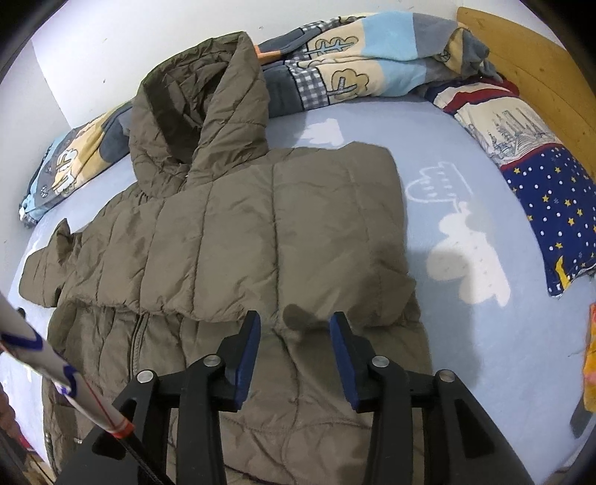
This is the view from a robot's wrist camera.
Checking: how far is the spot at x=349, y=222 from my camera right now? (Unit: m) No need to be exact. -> about 0.18 metres
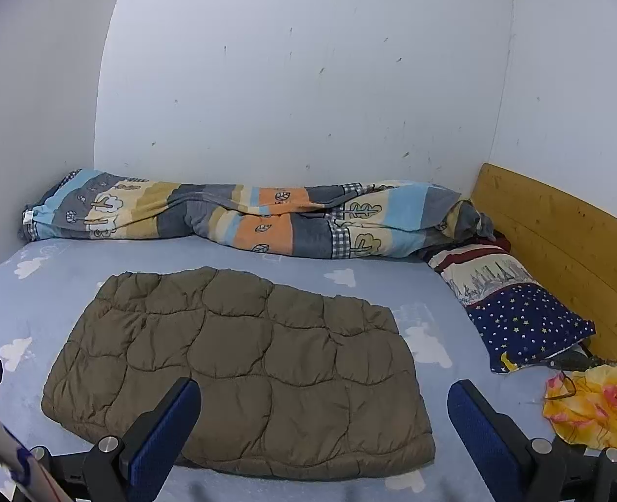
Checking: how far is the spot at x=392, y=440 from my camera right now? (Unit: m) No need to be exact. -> about 0.29 metres
